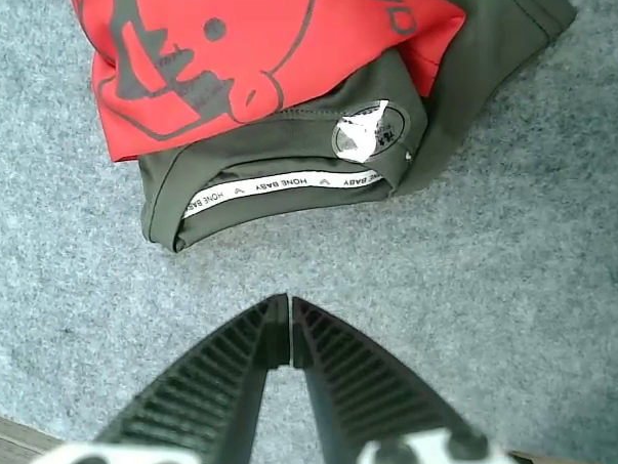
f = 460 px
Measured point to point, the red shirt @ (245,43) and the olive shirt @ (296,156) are 0.055 m apart.
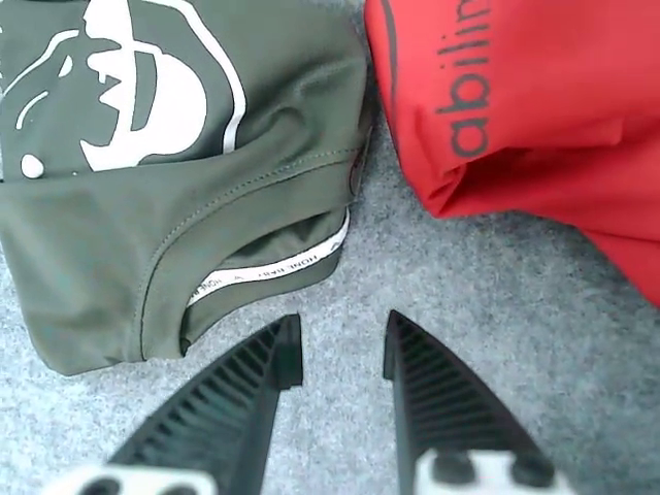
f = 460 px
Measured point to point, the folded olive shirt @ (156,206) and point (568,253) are 0.172 m apart.
